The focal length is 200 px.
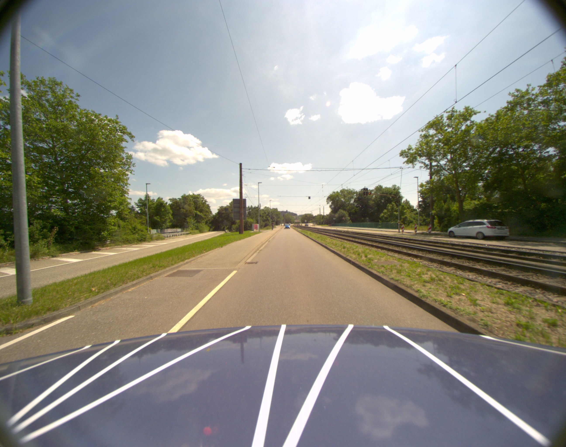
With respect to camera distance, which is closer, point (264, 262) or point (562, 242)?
point (264, 262)

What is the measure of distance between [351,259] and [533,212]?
71.8 feet

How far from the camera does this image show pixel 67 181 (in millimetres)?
16526

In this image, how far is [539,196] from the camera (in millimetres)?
16926

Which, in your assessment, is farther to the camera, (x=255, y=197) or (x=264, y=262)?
(x=255, y=197)

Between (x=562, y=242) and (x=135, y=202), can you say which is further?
(x=135, y=202)

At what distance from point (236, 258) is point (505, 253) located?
1225 centimetres

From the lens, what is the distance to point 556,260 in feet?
23.7

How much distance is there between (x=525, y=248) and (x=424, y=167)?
20389mm

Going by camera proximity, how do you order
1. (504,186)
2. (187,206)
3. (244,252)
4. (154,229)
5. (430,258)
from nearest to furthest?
(430,258) < (244,252) < (504,186) < (154,229) < (187,206)

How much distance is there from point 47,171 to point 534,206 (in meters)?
42.5

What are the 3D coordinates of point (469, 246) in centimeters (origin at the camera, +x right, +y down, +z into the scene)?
(1063, 119, 1137)

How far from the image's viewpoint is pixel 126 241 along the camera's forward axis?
2325cm

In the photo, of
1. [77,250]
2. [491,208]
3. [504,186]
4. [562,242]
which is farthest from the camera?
[491,208]

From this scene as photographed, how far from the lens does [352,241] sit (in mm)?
15364

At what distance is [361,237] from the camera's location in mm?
19064

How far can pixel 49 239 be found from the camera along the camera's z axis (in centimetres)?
1493

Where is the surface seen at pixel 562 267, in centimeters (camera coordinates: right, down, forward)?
(847, 128, 605)

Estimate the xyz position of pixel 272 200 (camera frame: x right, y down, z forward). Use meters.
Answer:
(-3.60, -7.72, 59.86)

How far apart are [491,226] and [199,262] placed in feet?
71.0

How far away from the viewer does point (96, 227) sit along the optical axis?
60.9 feet

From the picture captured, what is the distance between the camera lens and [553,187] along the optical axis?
56.5ft

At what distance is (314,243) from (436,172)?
22.0 m
